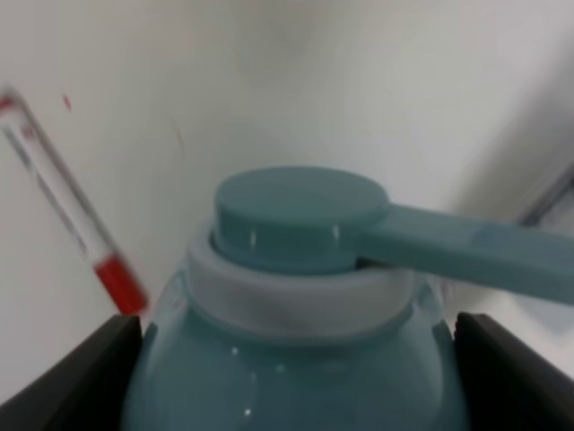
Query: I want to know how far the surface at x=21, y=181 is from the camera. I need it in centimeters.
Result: 35.4 cm
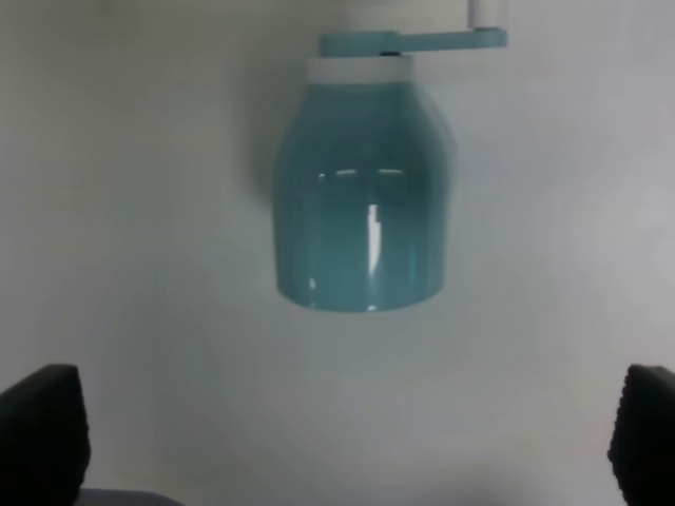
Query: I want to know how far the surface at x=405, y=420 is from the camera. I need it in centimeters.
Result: 31.9 cm
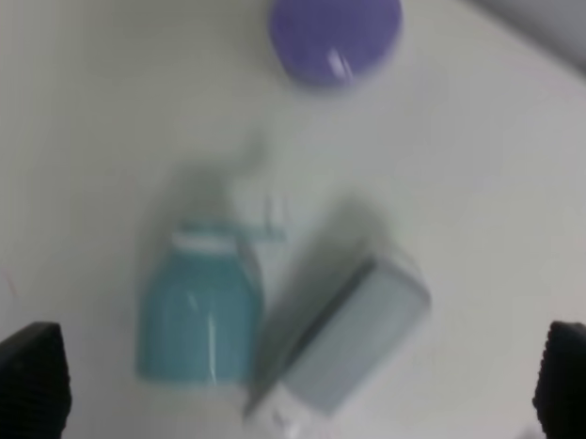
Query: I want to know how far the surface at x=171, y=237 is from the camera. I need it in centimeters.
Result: 37.7 cm
